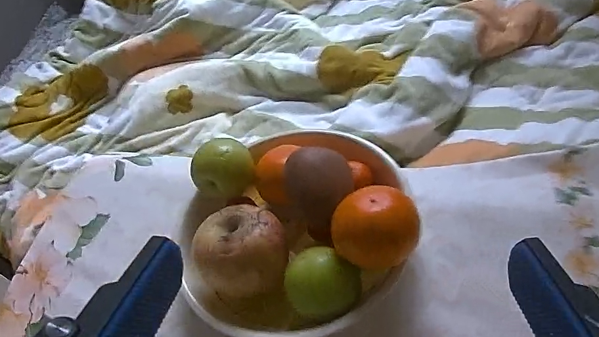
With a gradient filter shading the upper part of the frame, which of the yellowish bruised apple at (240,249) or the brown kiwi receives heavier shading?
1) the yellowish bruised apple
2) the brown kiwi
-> 2) the brown kiwi
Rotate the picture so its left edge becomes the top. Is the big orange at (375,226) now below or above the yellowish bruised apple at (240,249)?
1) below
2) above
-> 1) below
